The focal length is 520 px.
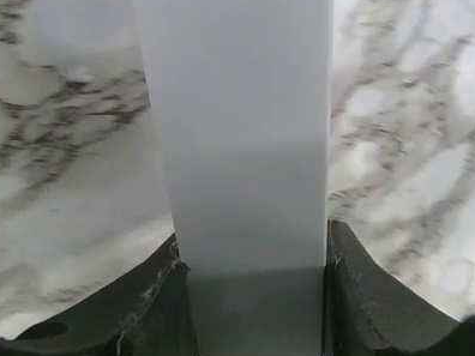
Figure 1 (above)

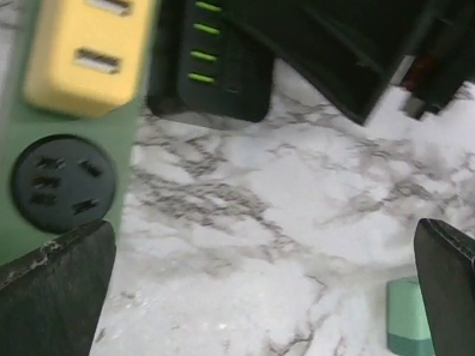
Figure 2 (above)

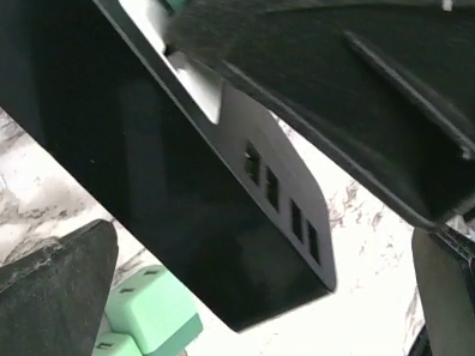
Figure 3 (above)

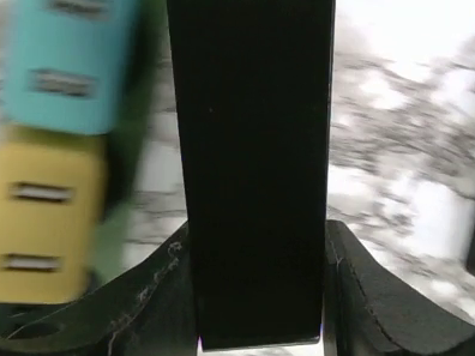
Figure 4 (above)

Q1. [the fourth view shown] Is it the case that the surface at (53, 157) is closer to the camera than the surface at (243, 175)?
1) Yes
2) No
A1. 2

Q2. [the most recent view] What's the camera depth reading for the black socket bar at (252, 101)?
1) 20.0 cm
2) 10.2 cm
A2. 2

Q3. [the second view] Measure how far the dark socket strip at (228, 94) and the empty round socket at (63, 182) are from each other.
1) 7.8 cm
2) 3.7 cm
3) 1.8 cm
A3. 1

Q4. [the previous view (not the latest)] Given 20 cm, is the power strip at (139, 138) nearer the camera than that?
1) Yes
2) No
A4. 1

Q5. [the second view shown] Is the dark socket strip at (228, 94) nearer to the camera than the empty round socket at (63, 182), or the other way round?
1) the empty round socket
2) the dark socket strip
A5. 1

